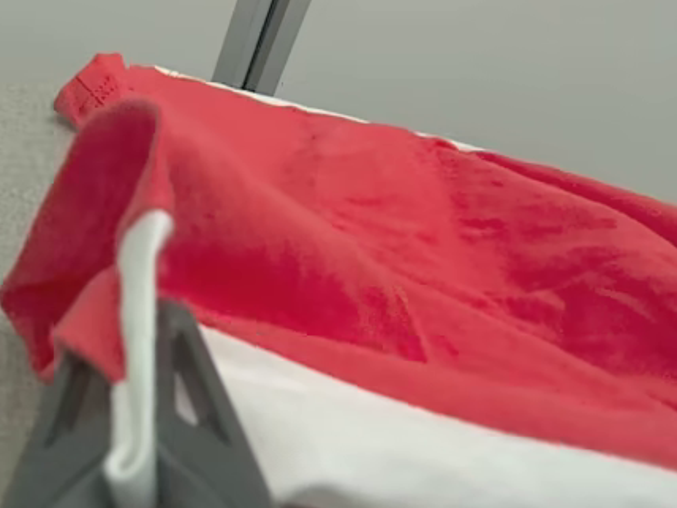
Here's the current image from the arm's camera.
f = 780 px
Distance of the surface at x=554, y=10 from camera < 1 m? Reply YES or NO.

YES

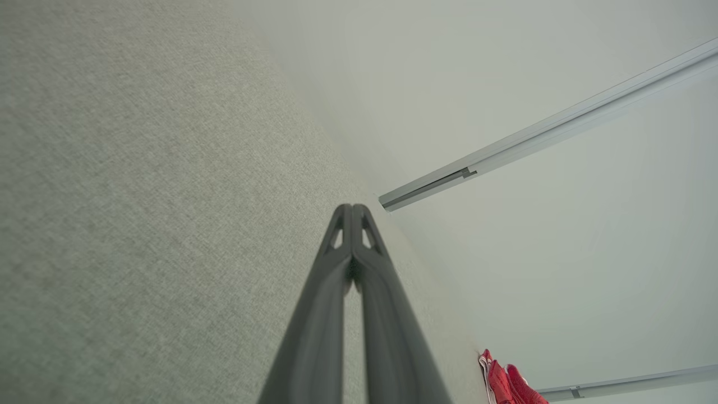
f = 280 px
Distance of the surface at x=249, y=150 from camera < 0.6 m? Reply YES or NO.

YES

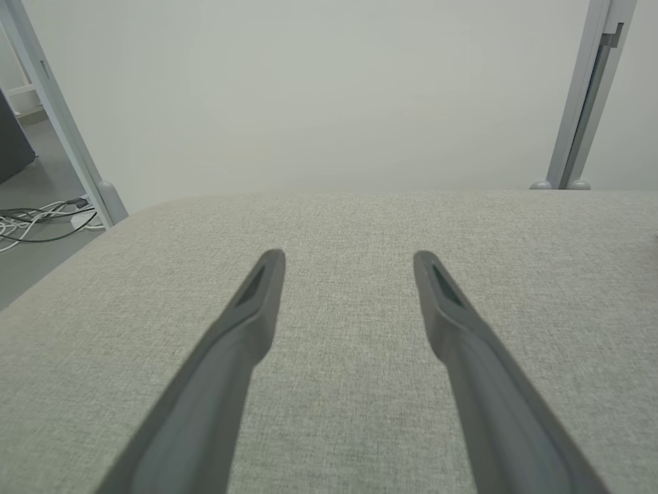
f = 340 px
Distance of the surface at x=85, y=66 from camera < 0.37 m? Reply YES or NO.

NO

